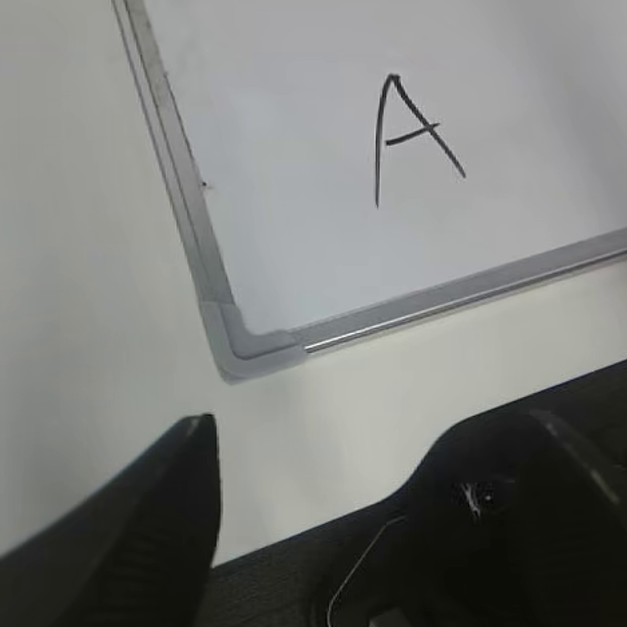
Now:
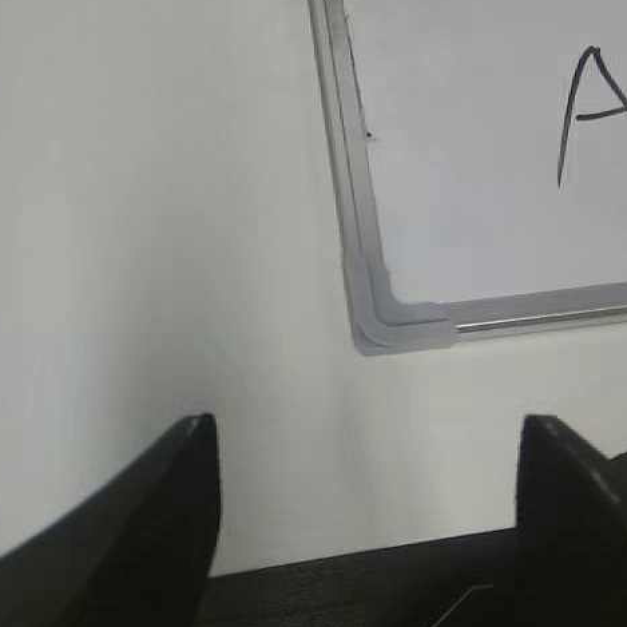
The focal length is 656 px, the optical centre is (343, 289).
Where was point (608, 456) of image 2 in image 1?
[439, 433]
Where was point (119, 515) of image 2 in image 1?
on the gripper
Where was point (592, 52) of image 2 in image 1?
[393, 80]
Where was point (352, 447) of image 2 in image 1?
[230, 468]
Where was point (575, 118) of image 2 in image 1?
[384, 143]
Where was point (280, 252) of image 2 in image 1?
[139, 306]
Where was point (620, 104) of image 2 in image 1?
[421, 126]
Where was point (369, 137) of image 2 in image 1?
[204, 186]
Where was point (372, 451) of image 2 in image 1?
[247, 468]
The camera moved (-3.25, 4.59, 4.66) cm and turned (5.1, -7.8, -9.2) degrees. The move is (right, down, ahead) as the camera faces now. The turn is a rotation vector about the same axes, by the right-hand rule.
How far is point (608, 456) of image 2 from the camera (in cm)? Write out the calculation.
In image 1: (439, 433)
Lens distortion: small
Without the rotation = (439, 433) rotated by (-5.1, 7.8, 9.2) degrees = (505, 522)
Parallax in x = 505 - 608 = -103 px
Pixels from centre = 505 - 343 = 162 px
Depth = (focal length × move right - pixels from centre × move ahead) / parallax = (656 × (-3.25) - 162 × 4.66) / (-103) = (-2132 - 754.92) / (-103) = -2886.92 / (-103) = 28.0 cm
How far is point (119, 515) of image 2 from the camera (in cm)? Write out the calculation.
In image 1: it moves with the camera, so can't triangulate
Depth ≈ 8.6 cm
